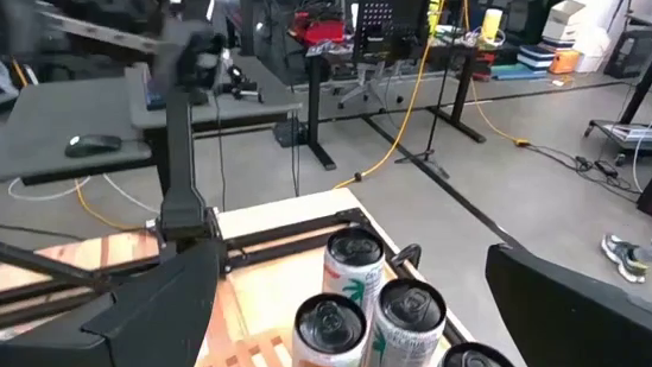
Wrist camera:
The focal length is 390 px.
Seen from the camera, pixel (542,226) lies at a depth of 2.35 m.
Seen from the camera, pixel (651,172) lies at a depth of 2.92 m.
Seen from the camera, pixel (23,227) lies at a depth of 2.04 m.
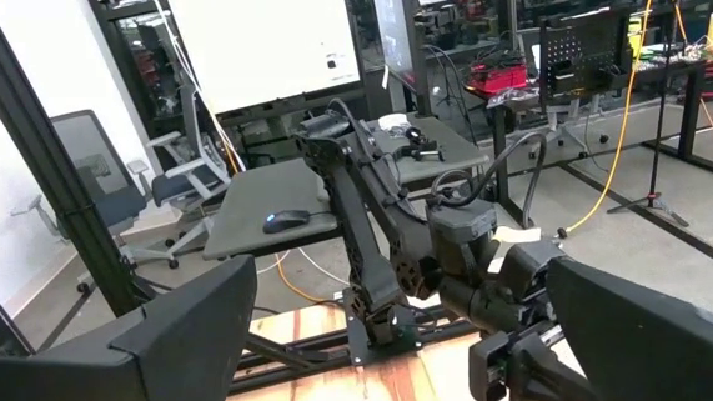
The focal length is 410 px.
Seen from the camera, pixel (629,191) lies at a depth of 2.58 m.
Seen from the camera, pixel (252,46) lies at a depth of 2.96 m.
Seen from the camera, pixel (129,322) lies at a depth of 0.07 m.
